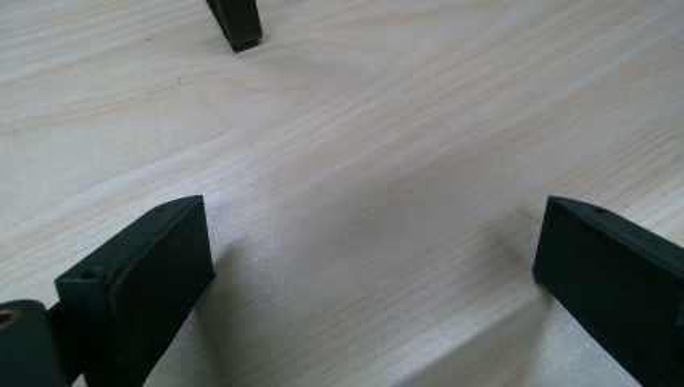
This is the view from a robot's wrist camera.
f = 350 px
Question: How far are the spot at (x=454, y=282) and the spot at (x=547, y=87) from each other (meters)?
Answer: Approximately 0.085 meters.

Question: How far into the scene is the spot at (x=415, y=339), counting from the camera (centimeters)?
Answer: Its depth is about 9.2 centimeters.

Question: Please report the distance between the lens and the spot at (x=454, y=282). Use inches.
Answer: It's roughly 3.9 inches from the lens.

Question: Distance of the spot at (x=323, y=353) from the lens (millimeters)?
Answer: I'd say 91 millimeters.

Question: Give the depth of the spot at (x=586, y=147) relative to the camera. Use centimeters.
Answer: It's roughly 11.8 centimeters from the lens.

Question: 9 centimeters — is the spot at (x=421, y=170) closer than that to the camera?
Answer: no

